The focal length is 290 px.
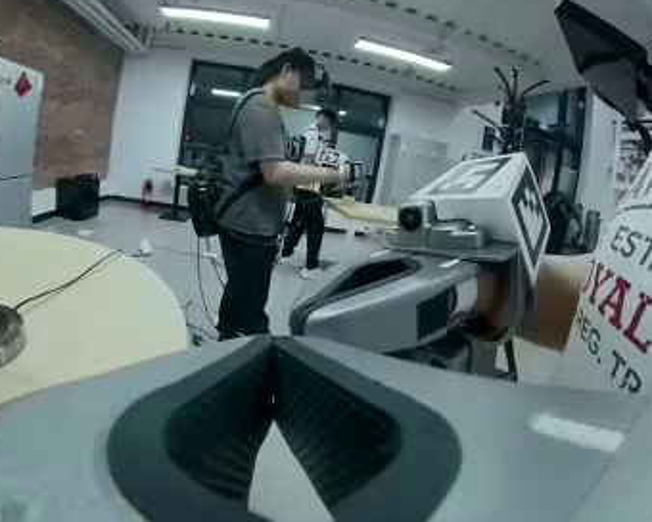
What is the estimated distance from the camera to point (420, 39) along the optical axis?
2.849m

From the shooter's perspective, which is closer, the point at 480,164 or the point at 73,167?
the point at 480,164

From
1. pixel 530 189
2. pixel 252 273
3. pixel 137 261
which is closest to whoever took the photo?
pixel 530 189

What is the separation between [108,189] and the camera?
11.918 feet

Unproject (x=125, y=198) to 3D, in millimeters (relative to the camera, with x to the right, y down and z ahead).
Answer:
(-3153, -893, 3782)

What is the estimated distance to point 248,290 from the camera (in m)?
1.203

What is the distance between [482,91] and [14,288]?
558.4 centimetres

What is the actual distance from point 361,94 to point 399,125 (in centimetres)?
83.7

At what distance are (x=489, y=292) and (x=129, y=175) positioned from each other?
4.884 meters

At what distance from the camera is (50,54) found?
1554 millimetres

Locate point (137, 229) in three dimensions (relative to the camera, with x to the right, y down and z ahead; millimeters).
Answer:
(-2159, -297, 2859)

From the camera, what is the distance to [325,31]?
2.977m

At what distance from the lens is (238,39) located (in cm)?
333.4

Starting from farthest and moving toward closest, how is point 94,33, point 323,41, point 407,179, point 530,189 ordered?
1. point 407,179
2. point 323,41
3. point 94,33
4. point 530,189

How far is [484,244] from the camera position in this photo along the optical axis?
168 mm

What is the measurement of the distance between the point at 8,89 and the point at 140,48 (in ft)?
8.997

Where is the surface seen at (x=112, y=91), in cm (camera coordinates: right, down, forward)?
(-307.4, -240.4, 296.3)

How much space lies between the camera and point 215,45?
3311 millimetres

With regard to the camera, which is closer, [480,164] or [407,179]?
[480,164]

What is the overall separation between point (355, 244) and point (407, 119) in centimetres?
236.5

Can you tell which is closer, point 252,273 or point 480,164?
point 480,164

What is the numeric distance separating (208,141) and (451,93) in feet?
14.074

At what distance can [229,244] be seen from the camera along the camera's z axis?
3.639 ft
